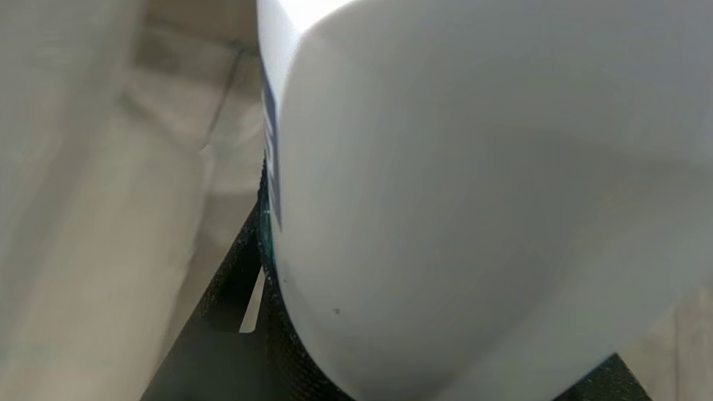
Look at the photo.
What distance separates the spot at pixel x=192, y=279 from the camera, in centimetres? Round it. 47 centimetres
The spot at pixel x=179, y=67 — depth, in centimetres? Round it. 55 centimetres
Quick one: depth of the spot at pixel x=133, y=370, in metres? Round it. 0.40 metres
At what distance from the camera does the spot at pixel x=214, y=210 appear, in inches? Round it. 20 inches
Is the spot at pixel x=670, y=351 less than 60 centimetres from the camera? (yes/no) Yes
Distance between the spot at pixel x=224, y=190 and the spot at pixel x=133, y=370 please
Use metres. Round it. 0.20 metres
